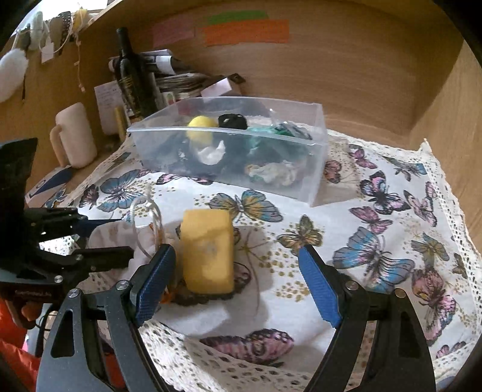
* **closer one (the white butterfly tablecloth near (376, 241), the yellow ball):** The white butterfly tablecloth
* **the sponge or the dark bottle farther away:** The dark bottle
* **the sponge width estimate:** 0.036 m
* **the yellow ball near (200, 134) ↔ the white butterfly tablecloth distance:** 0.210 m
